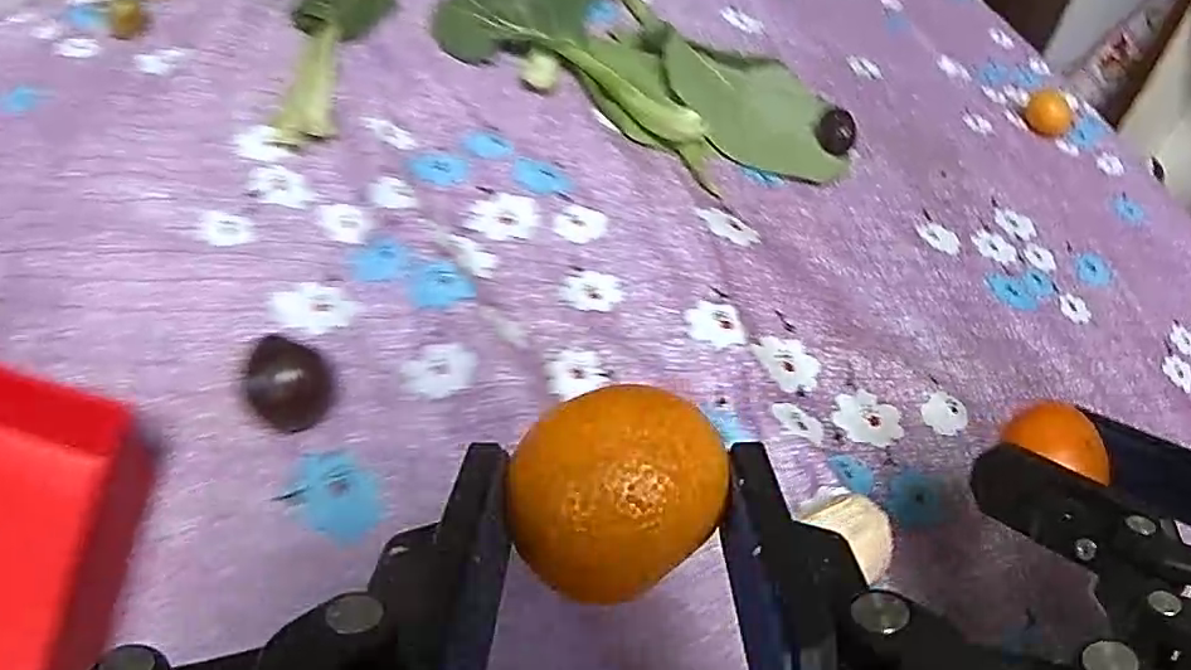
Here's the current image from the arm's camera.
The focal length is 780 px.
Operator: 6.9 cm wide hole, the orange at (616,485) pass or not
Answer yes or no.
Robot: Yes
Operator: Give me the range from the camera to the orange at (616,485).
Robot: 10.3 cm
